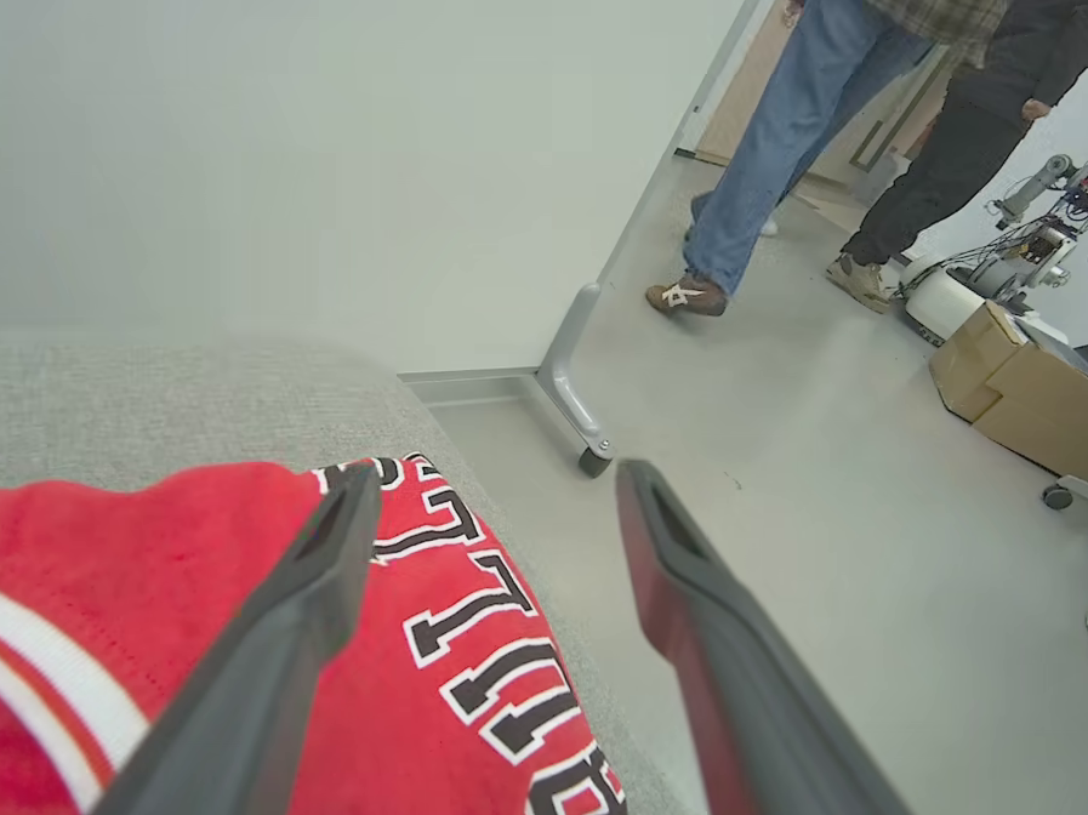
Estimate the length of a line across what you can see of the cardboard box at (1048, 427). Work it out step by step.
True size ≈ 24.9 cm
Endpoints: (1028, 458), (1085, 374)
Size in pixels = sqrt((1085 - 1028)^2 + (458 - 374)^2) = 102 px
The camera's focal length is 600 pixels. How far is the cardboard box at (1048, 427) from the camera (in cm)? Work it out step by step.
Depth = focal length * true size / size in pixels = 600 * 24.9 / 102 = 146.5 cm
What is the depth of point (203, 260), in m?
0.583
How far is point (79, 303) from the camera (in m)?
0.555
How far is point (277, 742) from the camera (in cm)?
6.7
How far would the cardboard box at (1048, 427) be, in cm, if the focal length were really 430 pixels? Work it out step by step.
Depth = focal length * true size / size in pixels = 430 * 24.9 / 102 = 105.0 cm
